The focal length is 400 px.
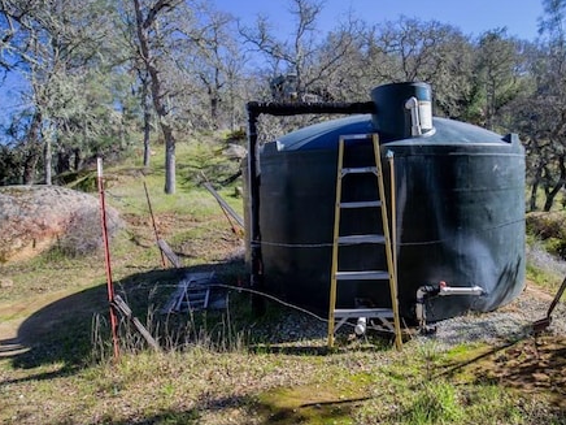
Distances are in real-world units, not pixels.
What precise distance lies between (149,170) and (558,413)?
2122 cm

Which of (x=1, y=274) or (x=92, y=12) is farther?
(x=92, y=12)

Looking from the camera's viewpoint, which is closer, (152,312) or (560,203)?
(152,312)

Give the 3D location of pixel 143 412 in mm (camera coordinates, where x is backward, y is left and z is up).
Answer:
(-3956, 1285, -1864)

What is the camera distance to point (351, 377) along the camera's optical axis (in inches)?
167

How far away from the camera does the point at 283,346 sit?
5.11 metres

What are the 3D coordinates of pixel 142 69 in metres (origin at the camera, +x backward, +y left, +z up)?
(-19.31, 6.45, 6.63)

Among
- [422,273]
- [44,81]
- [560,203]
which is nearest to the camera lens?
[422,273]

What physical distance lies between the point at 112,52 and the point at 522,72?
24.0 meters

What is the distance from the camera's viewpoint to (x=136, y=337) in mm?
5405

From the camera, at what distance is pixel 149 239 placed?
39.3ft

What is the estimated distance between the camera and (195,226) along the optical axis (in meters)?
13.3

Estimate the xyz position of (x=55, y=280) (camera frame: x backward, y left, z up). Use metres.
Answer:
(-9.29, 4.88, -1.45)

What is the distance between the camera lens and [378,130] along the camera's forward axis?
547 cm

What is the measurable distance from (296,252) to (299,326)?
1.03 metres

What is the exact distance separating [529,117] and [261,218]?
1582cm

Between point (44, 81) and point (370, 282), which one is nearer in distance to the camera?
point (370, 282)

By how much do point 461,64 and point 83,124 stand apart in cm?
1958

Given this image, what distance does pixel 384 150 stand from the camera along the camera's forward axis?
503 cm

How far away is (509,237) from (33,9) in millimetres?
16289

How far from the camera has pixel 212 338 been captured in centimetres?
553

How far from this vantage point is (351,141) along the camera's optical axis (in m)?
5.26

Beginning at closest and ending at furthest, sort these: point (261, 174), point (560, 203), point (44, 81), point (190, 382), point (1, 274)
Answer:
point (190, 382), point (261, 174), point (1, 274), point (44, 81), point (560, 203)
